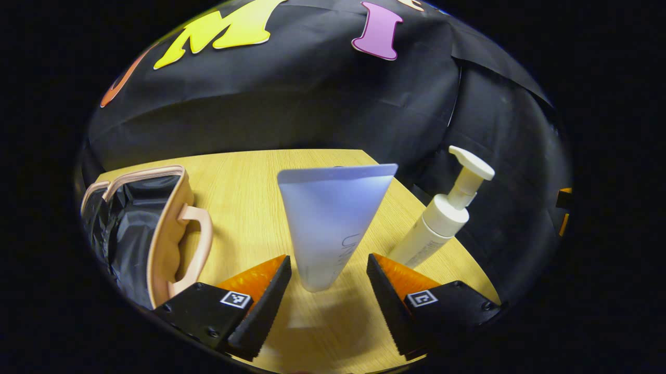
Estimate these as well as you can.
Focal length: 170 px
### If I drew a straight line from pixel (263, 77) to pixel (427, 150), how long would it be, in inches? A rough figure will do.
24 in

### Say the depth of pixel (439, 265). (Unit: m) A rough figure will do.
0.23 m

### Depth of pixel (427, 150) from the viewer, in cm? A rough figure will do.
56 cm

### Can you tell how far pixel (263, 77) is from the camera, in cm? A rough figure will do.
26 cm

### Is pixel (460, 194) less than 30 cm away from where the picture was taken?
yes

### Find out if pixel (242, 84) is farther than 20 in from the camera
no

